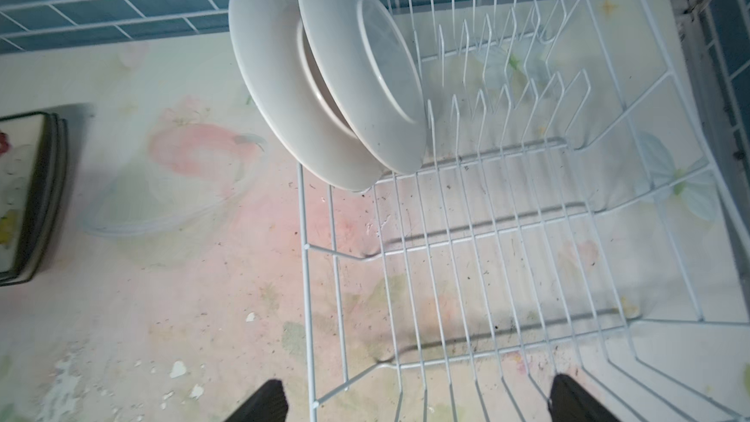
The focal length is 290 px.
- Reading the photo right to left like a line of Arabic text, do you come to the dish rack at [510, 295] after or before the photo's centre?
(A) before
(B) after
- A
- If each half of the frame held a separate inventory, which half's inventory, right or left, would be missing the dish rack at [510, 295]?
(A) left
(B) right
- A
